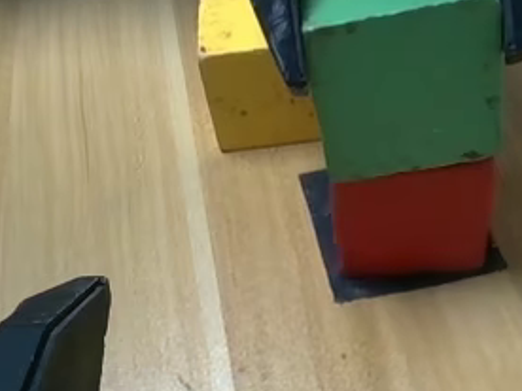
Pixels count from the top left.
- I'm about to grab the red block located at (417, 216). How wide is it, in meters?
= 0.041
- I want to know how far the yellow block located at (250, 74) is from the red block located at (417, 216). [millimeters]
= 74
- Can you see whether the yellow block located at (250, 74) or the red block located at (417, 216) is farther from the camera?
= yellow block
